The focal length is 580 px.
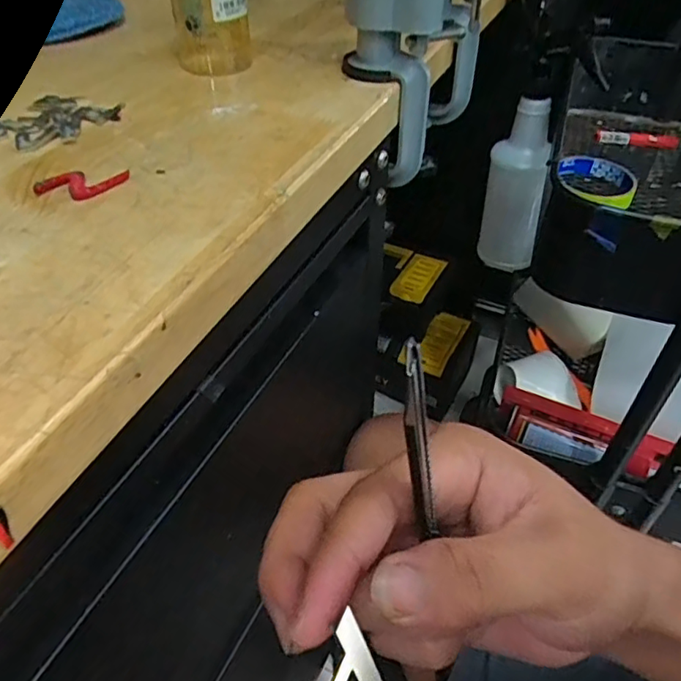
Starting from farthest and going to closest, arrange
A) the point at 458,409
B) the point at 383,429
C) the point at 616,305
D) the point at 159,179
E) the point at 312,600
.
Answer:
the point at 458,409
the point at 383,429
the point at 616,305
the point at 159,179
the point at 312,600

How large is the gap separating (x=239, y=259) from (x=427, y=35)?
218 millimetres

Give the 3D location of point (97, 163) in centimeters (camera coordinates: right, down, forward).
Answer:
(-12.9, -9.4, 30.5)

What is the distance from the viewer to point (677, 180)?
2.005 ft

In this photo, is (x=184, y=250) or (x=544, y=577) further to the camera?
(x=184, y=250)

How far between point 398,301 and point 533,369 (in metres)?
0.419

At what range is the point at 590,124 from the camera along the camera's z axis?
0.697 m

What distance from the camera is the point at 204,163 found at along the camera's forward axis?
1.010 ft

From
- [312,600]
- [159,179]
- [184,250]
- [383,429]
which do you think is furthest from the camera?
[383,429]

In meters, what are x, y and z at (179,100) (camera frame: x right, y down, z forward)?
(-0.103, -0.154, 0.369)

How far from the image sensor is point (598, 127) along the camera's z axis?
0.695 m

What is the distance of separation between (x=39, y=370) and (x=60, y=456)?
0.032 metres

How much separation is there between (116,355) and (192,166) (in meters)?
0.139

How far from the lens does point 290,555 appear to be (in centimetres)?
18.2

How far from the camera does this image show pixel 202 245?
0.254 metres

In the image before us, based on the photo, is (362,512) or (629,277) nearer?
(362,512)

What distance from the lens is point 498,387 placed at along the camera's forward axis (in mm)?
742

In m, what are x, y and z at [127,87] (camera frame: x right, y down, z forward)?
(-0.141, -0.168, 0.383)

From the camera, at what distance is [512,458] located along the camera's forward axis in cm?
20.0

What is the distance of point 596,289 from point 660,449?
0.276 metres

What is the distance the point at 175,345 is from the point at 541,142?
23.68 inches

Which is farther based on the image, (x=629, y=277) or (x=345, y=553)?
(x=629, y=277)

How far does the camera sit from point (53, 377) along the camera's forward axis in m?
0.197
